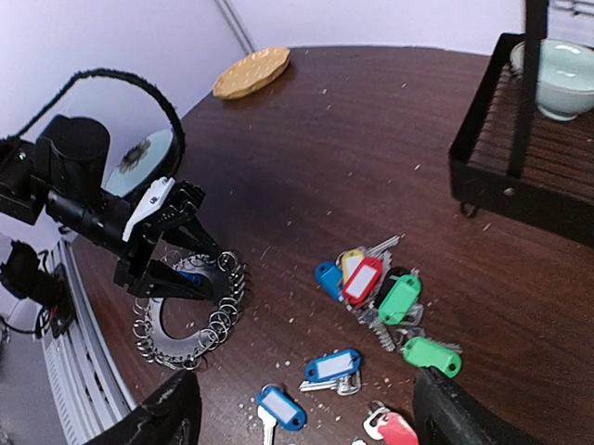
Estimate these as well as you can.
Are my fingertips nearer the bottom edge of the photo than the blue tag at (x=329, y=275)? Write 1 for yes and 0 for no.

1

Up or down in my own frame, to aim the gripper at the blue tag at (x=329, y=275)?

down

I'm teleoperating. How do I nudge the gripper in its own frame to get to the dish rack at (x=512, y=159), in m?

right by 0.151 m, then up by 0.052 m, then forward by 0.128 m

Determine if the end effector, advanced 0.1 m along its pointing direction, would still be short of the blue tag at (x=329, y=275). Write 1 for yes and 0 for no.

1

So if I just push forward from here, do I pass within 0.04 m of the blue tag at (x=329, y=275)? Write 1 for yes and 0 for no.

0

